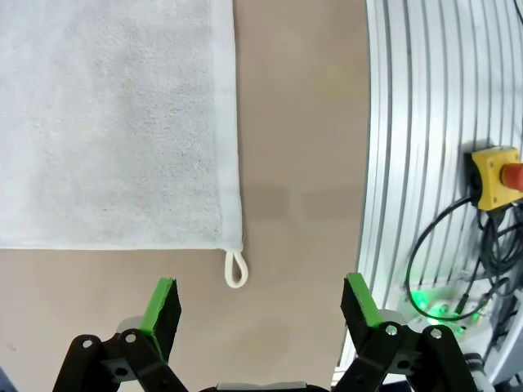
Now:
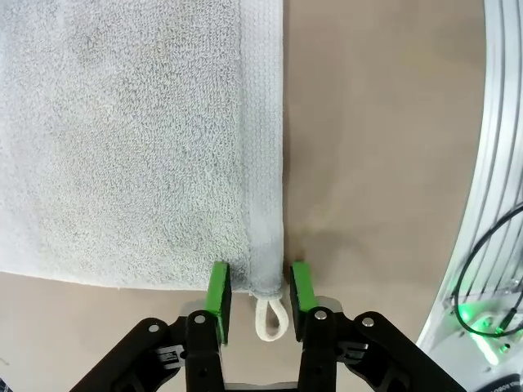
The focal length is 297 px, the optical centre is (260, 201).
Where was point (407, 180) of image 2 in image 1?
[316, 167]
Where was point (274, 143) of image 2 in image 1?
[232, 147]
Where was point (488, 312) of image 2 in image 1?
[443, 300]
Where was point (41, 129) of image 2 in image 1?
[87, 138]
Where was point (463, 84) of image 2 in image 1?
[350, 105]
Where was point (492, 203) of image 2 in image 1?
[429, 201]
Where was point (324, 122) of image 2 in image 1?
[260, 134]
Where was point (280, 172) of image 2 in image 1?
[236, 165]
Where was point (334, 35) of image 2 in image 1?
[265, 84]
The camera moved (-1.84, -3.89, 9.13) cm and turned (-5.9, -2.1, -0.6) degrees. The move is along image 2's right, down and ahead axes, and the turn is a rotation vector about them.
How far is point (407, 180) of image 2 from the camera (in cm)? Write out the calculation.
In image 1: (316, 167)
Lens distortion: too large to triangulate
Depth by eye ≈ 13.0 cm
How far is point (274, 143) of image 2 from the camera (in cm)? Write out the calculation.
In image 1: (232, 147)
Lens distortion: small
Corrected for the turn = (232, 147) rotated by (5.9, 2.1, 0.6) degrees = (243, 115)
Disparity in x = 243 - 274 = -31 px
Pixels from centre = 243 - 260 = -17 px
Depth = (focal length × move right - pixels from centre × move ahead) / disparity = (297 × (-1.84) - (-17) × 9.13) / (-31) = (-546.48 - (-155.21)) / (-31) = -391.27 / (-31) = 12.6 cm
